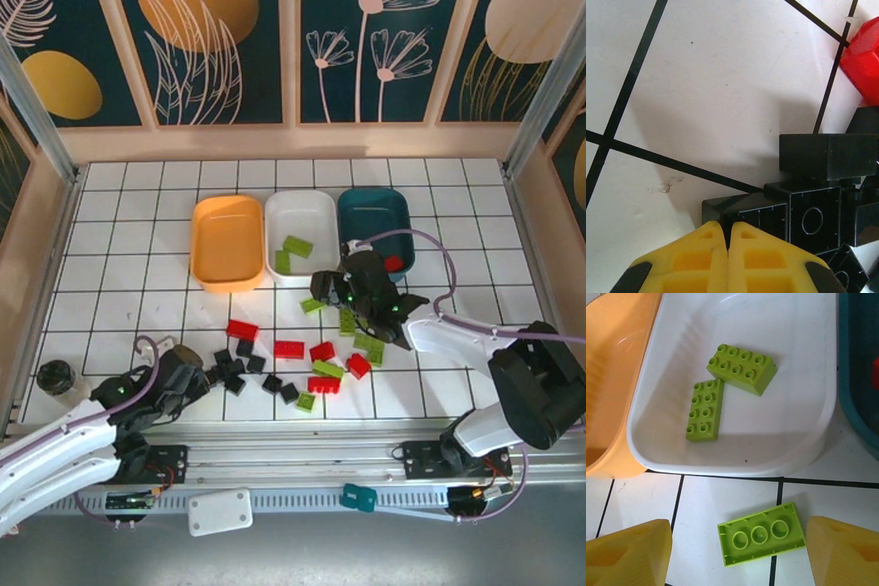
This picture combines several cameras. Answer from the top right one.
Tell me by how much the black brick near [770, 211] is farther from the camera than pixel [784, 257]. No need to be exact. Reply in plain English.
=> Along the optical axis, the black brick near [770, 211] lies beyond pixel [784, 257] by 3 cm.
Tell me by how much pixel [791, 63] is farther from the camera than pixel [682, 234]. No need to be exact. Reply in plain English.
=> Along the optical axis, pixel [791, 63] lies beyond pixel [682, 234] by 2 cm.
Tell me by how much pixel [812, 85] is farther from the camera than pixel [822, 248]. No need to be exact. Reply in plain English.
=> Along the optical axis, pixel [812, 85] lies beyond pixel [822, 248] by 3 cm.
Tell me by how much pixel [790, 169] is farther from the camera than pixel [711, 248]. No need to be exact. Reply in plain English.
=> Along the optical axis, pixel [790, 169] lies beyond pixel [711, 248] by 5 cm.
